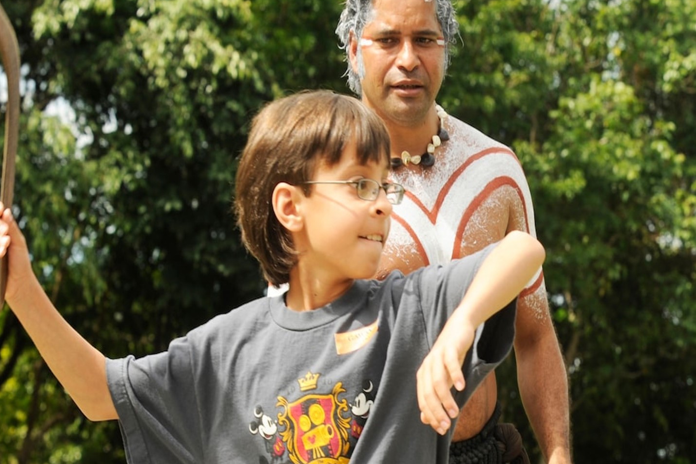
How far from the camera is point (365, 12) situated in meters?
2.81

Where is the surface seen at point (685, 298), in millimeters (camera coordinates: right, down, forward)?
(4198, 831, 14103)

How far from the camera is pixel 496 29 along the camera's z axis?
1315cm

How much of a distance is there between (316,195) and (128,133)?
10755 mm

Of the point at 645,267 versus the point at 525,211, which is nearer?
the point at 525,211

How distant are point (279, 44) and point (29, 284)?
10944 mm

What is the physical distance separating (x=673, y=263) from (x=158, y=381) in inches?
547

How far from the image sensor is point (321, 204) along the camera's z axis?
213cm

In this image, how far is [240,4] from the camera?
11715 mm

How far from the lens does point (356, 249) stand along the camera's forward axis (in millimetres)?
2112

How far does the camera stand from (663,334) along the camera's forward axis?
50.1ft

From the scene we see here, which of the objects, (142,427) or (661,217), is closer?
(142,427)

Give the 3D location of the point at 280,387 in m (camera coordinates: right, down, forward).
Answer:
(-0.13, 0.29, 2.09)

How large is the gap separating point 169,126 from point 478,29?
3659 millimetres

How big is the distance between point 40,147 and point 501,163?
937cm

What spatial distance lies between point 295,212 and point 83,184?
974cm

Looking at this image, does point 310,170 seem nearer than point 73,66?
Yes

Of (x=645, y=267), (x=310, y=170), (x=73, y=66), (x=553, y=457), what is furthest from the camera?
(x=645, y=267)

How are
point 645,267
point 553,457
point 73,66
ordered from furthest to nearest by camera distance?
1. point 645,267
2. point 73,66
3. point 553,457

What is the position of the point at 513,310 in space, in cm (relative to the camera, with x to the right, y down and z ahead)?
(29, 14, 197)

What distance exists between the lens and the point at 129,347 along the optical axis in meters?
15.7

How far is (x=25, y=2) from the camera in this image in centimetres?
1245

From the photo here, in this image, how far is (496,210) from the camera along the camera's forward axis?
2756 millimetres
